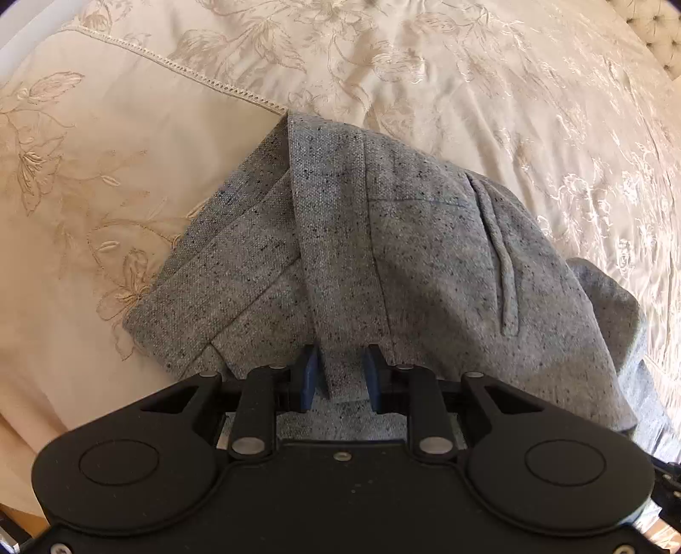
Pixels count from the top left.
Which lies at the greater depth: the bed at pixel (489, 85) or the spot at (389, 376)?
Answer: I'd go with the bed at pixel (489, 85).
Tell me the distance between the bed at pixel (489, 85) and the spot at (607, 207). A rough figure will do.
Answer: Roughly 19 cm in a straight line.
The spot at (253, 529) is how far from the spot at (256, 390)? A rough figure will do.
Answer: Just about 4 cm.
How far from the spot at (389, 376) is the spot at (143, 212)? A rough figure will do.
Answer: approx 14 cm
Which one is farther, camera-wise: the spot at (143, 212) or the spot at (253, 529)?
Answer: The spot at (143, 212) is further.
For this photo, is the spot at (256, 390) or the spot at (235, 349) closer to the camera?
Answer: The spot at (256, 390), by the look of it.
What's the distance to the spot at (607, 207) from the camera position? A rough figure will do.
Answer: I'd estimate 25 cm.
